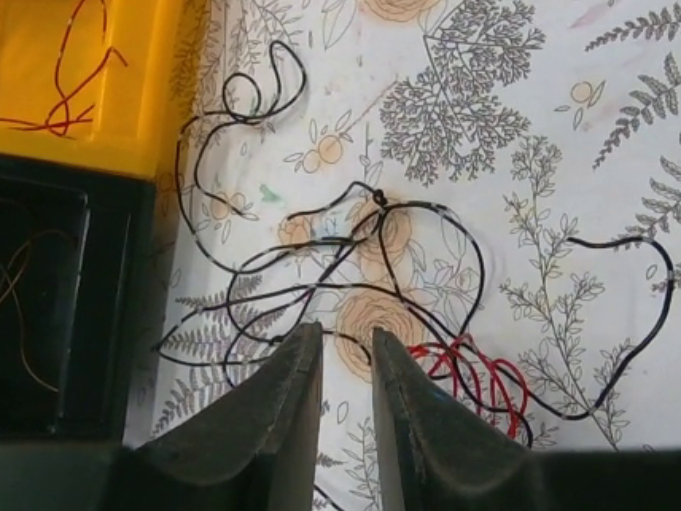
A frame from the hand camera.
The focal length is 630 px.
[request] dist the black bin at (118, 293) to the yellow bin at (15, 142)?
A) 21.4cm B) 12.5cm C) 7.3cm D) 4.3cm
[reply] C
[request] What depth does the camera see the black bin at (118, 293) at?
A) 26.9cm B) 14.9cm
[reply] A
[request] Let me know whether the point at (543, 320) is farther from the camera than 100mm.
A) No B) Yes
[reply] B
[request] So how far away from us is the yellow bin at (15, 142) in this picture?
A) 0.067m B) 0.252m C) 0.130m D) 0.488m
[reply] B
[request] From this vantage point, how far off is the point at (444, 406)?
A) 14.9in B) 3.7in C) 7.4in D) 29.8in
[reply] B
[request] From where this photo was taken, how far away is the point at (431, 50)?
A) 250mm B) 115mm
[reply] A
